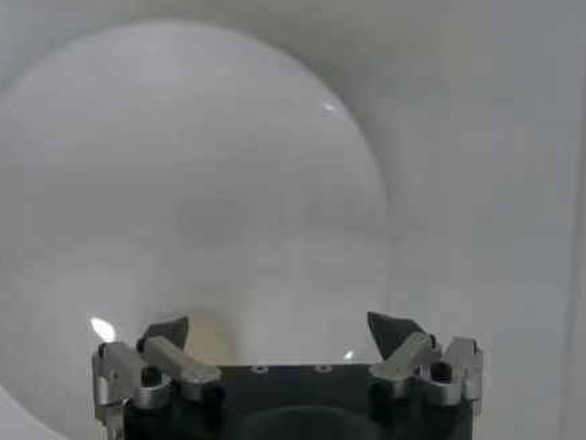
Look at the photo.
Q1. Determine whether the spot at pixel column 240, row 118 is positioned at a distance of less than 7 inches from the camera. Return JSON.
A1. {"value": false}

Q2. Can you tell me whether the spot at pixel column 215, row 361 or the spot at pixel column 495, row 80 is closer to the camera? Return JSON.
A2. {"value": "spot at pixel column 215, row 361"}

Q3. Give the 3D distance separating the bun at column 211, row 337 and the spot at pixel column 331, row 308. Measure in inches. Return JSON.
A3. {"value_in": 3.9}

